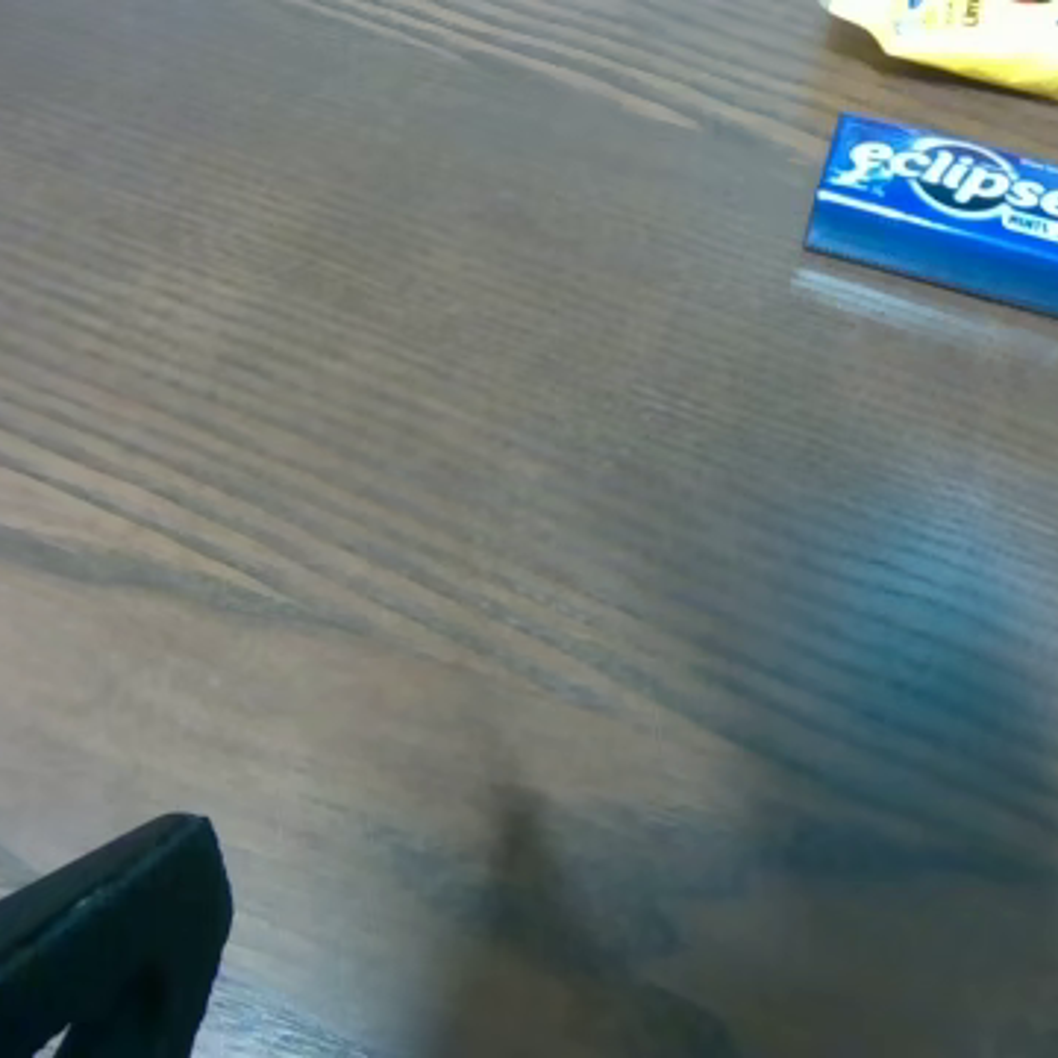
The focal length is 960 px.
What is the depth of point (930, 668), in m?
0.20
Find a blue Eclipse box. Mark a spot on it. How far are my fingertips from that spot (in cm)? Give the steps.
Where the fingertips would meet: at (647, 869), depth ≈ 9.5 cm
Blue Eclipse box: at (962, 216), depth ≈ 24.3 cm
Forward = object depth - fingertip depth = 24.3 - 9.5 = 14.8 cm
Right of the fingertips ≈ 7.9 cm
Down from the fingertips ≈ -11.4 cm
Straight-line distance = √(forward² + right² + down²) = √(14.8² + 7.9² + (-11.4)²) = 20.3 cm
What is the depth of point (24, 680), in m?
0.18
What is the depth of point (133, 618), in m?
0.19
